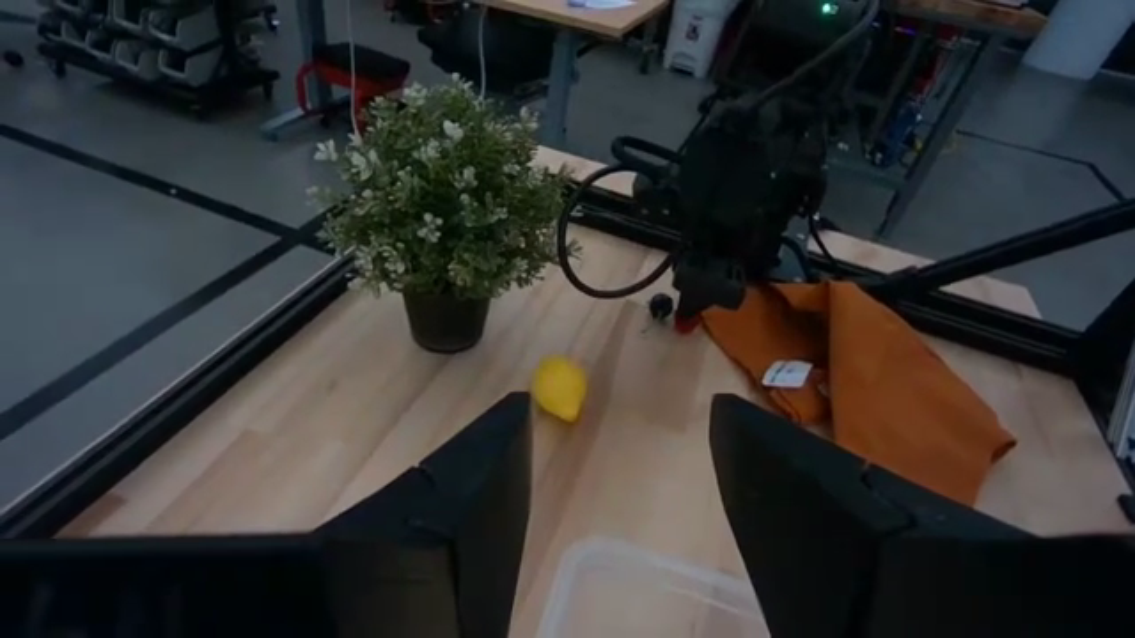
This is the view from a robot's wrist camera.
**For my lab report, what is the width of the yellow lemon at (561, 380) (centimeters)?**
Approx. 4.1 centimeters.

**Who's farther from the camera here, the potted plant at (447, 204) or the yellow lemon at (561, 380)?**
The yellow lemon.

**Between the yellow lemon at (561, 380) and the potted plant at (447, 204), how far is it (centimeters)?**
Approx. 16.4 centimeters.

